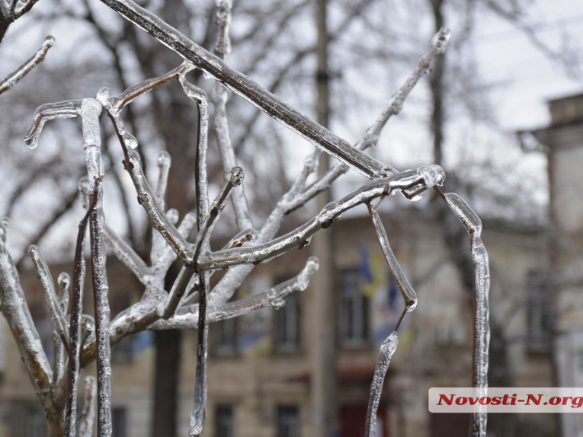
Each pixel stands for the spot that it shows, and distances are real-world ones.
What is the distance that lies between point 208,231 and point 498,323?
10603mm

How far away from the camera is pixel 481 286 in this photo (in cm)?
152

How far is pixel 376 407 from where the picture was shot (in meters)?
1.51

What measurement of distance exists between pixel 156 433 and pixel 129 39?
16.7 ft

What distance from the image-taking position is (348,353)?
1642 cm

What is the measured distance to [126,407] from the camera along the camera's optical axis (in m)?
20.0

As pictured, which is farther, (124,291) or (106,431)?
(124,291)

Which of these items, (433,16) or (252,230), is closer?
(252,230)

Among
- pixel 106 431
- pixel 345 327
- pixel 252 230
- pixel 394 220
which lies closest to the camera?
pixel 106 431

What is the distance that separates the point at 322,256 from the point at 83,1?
202 inches

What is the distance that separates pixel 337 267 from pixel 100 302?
1559cm

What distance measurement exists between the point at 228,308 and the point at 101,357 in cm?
56

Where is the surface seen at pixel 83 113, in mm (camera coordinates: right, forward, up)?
(-386, 1592, 196)

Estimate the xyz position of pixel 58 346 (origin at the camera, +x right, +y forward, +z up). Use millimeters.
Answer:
(-534, 1966, -292)

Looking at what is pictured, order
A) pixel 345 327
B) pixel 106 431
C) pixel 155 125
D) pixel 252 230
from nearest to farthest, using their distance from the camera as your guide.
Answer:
pixel 106 431 < pixel 252 230 < pixel 155 125 < pixel 345 327

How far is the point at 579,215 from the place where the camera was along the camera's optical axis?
550 inches

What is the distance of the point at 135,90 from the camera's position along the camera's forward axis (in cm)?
165

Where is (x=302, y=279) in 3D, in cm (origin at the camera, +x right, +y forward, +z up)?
(3, 209, -15)

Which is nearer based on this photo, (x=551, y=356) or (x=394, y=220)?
(x=394, y=220)

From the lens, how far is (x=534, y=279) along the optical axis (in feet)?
43.0

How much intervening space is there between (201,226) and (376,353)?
48.6ft

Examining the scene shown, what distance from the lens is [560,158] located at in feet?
47.1

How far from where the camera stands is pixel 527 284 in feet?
41.9
